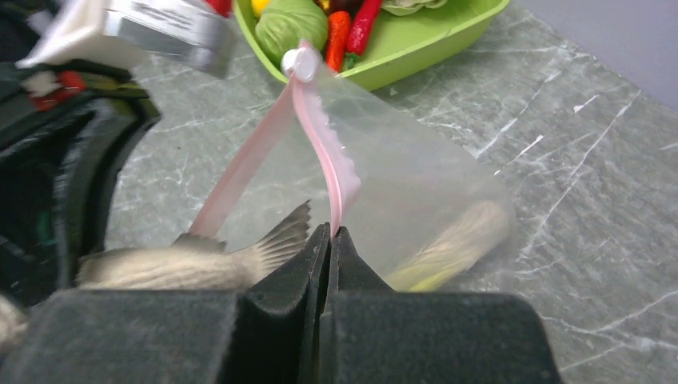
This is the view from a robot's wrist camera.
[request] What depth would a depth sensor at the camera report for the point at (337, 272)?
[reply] About 94 millimetres
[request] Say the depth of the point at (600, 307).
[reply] About 371 millimetres
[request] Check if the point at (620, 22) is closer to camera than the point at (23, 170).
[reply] Nope
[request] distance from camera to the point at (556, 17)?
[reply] About 519 millimetres
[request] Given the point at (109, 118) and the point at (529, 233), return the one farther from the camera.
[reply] The point at (529, 233)
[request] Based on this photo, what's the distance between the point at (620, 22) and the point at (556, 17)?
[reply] About 90 millimetres
